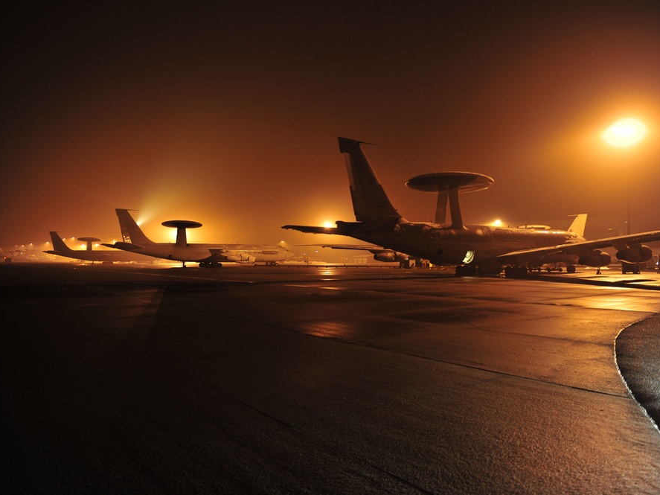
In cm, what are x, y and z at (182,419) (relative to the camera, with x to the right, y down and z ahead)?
(-123, 143, 368)

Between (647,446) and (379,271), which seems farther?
(379,271)

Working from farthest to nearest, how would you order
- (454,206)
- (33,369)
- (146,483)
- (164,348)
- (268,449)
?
(454,206)
(164,348)
(33,369)
(268,449)
(146,483)

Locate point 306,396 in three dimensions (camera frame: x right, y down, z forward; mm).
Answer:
(-230, 1457, 4294)

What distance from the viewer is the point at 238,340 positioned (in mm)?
7390

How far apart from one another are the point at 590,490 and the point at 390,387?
2.31 meters

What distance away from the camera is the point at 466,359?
232 inches

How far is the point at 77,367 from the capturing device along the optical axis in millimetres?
5570

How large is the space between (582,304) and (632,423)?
10290mm

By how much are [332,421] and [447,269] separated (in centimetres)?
4910

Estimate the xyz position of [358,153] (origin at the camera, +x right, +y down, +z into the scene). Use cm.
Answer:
(148, -487, 2276)

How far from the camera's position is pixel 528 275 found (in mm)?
31229

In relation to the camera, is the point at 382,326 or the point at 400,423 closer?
the point at 400,423

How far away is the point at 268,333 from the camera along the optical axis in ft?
26.5

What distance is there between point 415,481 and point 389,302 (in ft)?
35.7

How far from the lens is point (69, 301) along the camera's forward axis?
14234 millimetres

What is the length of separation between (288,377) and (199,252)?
5317 cm

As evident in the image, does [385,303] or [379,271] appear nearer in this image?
[385,303]

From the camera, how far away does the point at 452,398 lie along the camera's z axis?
13.8 feet

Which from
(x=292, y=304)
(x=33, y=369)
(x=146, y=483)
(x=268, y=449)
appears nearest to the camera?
(x=146, y=483)

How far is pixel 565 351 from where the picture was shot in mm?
6271

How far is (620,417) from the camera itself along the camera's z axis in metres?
3.63

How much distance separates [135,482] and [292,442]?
41.1 inches
